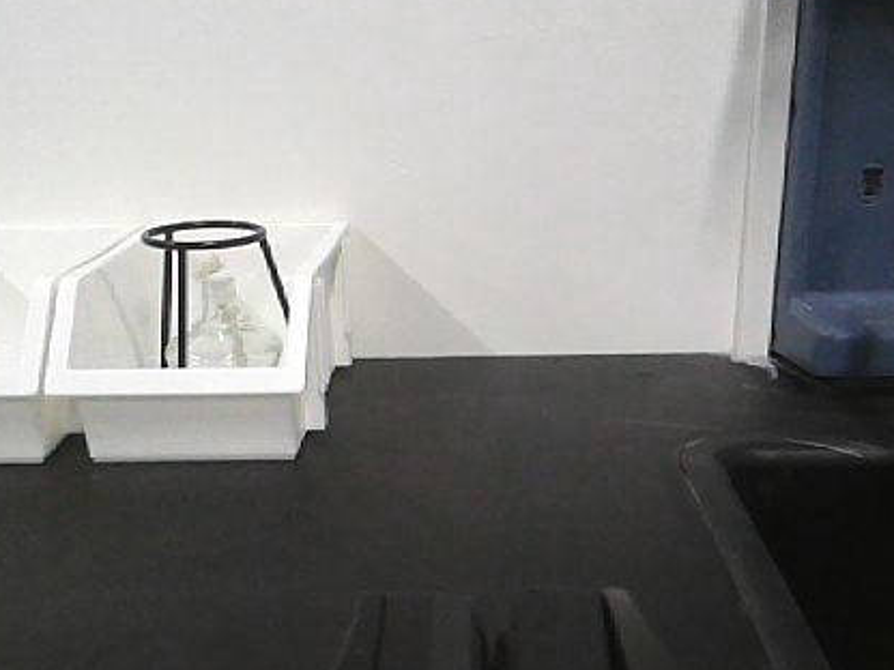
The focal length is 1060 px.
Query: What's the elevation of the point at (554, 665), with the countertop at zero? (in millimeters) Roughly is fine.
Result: 208 mm
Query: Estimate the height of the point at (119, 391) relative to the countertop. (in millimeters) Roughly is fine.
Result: 55 mm
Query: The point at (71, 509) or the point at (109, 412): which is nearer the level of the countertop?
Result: The point at (71, 509)
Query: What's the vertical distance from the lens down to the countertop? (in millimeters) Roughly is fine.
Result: 266 mm
